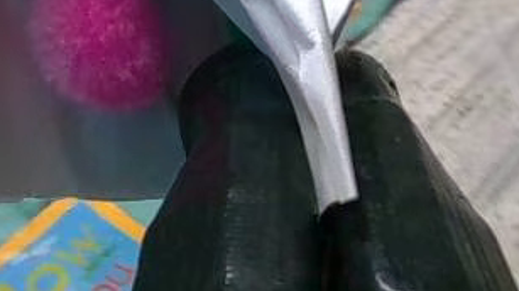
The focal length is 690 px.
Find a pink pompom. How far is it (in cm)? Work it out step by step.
Position in the image: (95, 19)
Edges: (29, 32), (163, 32)
Apparent size = 163 - 29 = 134 px
Actual size ≈ 2.0 cm
Depth = focal length * actual size / apparent size = 690 * 2.0 / 134 = 10.3 cm
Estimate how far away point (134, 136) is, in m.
0.109
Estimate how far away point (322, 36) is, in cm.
6.9
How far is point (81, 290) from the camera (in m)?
0.497
